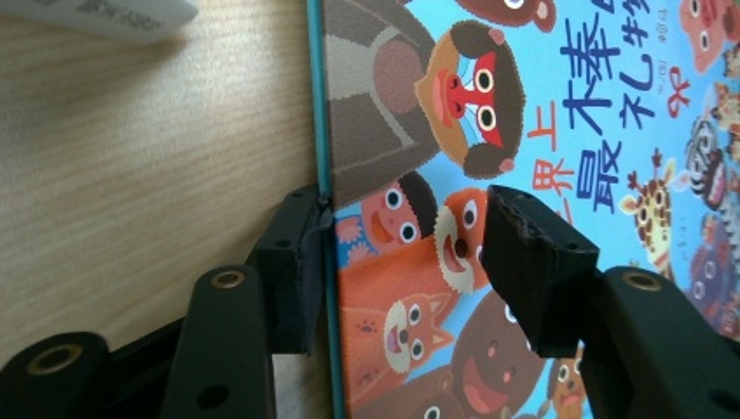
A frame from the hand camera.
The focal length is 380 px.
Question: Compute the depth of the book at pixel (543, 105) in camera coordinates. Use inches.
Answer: Approx. 5.0 inches.

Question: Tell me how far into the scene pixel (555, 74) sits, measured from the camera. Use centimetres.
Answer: Approx. 13.1 centimetres.

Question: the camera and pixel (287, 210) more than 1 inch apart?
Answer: Yes.

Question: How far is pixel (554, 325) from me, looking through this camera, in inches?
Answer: Approx. 2.9 inches.

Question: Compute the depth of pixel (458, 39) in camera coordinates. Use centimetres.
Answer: Approx. 10.6 centimetres.

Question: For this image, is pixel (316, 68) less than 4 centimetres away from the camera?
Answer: No.

